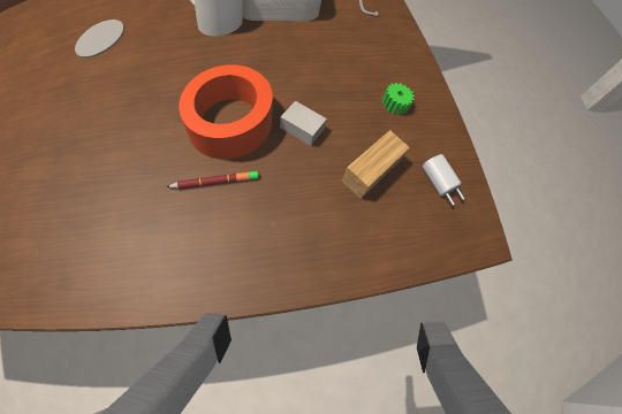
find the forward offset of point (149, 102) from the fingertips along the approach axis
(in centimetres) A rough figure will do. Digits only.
30
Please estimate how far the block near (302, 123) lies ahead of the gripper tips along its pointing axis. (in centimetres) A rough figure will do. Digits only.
29
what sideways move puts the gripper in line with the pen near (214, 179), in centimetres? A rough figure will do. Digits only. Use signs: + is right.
-14
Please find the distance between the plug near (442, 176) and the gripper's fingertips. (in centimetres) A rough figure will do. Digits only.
32
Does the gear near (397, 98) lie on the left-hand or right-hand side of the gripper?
right
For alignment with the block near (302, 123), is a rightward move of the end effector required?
no
